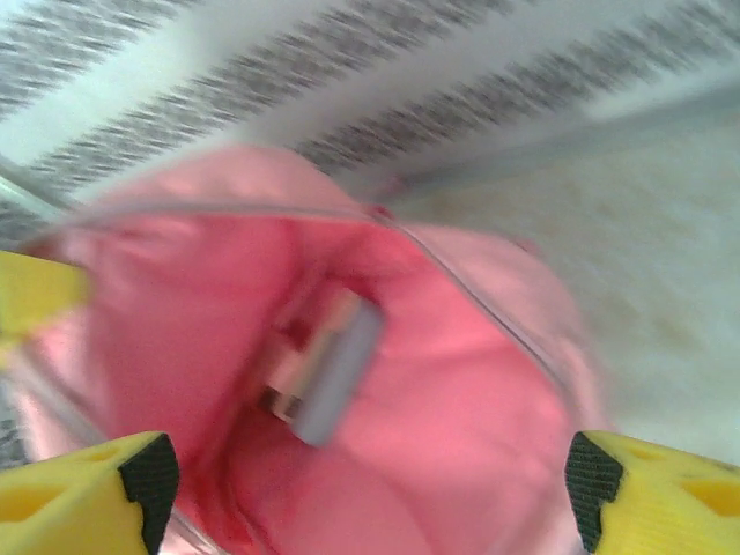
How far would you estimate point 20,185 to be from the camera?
0.696 meters

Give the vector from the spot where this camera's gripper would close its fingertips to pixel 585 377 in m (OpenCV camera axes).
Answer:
(0.108, 0.012, 0.134)

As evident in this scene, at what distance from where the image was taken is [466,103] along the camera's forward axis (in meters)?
0.517

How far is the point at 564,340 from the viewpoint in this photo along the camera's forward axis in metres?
0.240

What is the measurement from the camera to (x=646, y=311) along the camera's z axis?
0.408 meters

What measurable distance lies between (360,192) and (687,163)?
395mm

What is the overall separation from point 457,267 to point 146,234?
0.602 ft

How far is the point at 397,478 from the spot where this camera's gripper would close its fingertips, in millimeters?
283

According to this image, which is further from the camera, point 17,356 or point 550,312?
point 550,312

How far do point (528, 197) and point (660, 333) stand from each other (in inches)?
8.02

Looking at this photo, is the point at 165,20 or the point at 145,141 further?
the point at 145,141

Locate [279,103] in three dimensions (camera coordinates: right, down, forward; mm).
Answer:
(-109, -214, 542)

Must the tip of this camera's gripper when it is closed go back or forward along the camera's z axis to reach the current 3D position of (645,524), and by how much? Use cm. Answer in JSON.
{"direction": "back", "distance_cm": 2.1}

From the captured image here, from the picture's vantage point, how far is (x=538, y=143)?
0.555 meters

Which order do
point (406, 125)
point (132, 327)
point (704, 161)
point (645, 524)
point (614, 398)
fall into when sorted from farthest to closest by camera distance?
1. point (406, 125)
2. point (704, 161)
3. point (614, 398)
4. point (132, 327)
5. point (645, 524)

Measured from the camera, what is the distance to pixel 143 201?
0.738 ft

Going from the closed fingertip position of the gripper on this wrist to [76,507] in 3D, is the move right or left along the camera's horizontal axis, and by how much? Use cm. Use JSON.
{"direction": "left", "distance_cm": 4.3}

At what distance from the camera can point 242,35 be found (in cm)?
46.9

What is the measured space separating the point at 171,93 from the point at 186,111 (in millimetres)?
29

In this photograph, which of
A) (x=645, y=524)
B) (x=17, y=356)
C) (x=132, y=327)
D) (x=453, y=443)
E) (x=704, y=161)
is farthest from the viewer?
(x=704, y=161)

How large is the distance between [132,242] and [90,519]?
0.191 metres

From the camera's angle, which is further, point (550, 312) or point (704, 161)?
point (704, 161)

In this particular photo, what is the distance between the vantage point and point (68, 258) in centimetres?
20.7

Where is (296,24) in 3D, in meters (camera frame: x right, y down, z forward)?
(-0.074, -0.259, 0.454)

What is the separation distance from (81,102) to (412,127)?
417 mm

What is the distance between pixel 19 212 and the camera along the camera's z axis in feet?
2.309

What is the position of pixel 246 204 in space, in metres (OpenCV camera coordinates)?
(-0.070, -0.045, 0.259)
